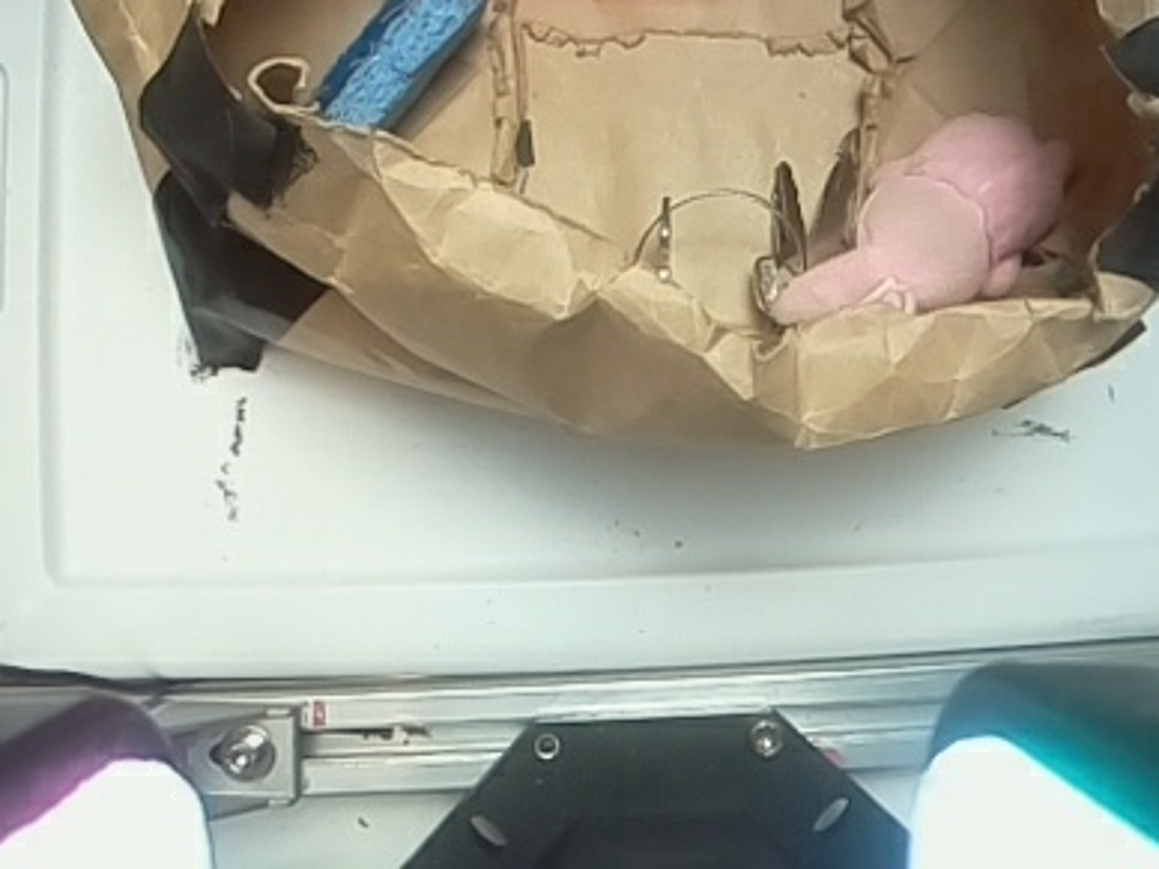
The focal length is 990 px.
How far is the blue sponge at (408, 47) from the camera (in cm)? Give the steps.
Actual size ≈ 2.3 cm
Endpoints: (374, 18), (438, 72)
Size in pixels = sqrt((438 - 374)^2 + (72 - 18)^2) = 84 px
Depth = focal length * actual size / size in pixels = 990 * 2.3 / 84 = 27.1 cm
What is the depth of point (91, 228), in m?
0.292
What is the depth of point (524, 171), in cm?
29.0
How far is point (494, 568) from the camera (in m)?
0.280
